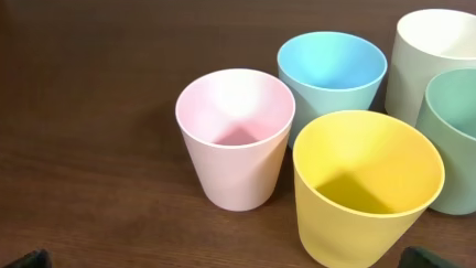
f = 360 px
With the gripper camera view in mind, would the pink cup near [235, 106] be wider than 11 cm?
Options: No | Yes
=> No
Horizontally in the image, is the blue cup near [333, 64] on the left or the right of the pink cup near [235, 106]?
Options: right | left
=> right
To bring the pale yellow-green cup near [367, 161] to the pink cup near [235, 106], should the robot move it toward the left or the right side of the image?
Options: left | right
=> left
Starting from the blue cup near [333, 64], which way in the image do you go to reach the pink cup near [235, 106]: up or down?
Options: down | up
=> down
